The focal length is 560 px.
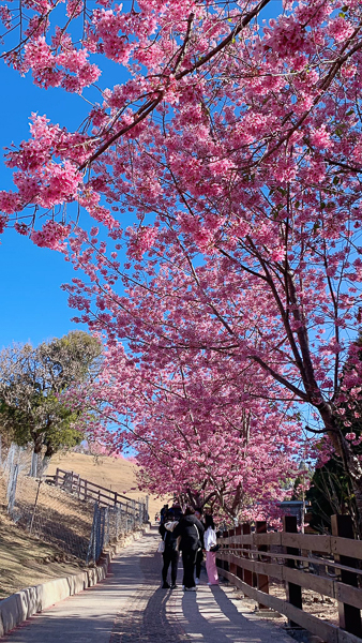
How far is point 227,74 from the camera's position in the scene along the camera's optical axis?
6.76m

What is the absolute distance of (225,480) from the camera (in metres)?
17.0

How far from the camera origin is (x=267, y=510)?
16.4m

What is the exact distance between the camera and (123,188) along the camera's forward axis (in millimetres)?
9492

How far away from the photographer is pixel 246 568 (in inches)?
338

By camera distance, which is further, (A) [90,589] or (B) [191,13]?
(A) [90,589]

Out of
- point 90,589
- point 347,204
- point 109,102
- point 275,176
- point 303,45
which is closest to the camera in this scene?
point 303,45

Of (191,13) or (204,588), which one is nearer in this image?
(191,13)

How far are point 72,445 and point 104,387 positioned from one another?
700 inches

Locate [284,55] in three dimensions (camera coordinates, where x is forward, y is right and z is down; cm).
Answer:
(413, 76, -197)

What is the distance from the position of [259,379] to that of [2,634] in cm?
755

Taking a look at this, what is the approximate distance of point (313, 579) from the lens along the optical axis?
4.95 m

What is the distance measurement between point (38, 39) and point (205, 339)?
7064 mm

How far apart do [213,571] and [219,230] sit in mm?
8241

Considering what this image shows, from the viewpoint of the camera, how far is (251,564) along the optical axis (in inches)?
321

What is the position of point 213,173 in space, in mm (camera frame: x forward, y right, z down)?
(5535, 324, -1470)

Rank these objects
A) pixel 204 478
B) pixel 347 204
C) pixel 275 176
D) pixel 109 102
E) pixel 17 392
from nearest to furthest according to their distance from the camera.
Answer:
pixel 109 102 < pixel 275 176 < pixel 347 204 < pixel 204 478 < pixel 17 392

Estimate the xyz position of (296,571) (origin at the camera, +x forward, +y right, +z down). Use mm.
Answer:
(5500, 1134, 2462)

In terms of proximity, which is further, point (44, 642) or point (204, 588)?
point (204, 588)

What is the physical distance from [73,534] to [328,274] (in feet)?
45.9

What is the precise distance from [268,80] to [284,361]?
219 inches

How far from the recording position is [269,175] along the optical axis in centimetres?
696

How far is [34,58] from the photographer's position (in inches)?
179
